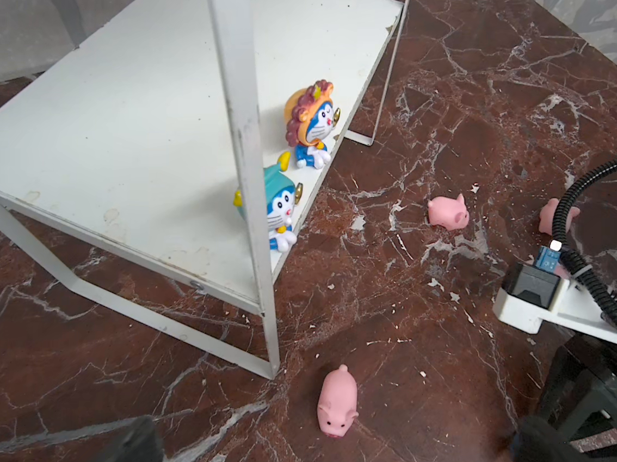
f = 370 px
How far must I translate sideways so my jaws align with the blue cartoon figurine located at (313, 118)? Spell it out.
Answer: One centimetre to the left
The distance from the gripper fingertips to the pink pig located at (338, 399) is what? Spell it out.
Answer: Twenty-one centimetres
please estimate depth for the blue cartoon figurine located at (313, 118)
Spell it out.
Answer: Twenty centimetres
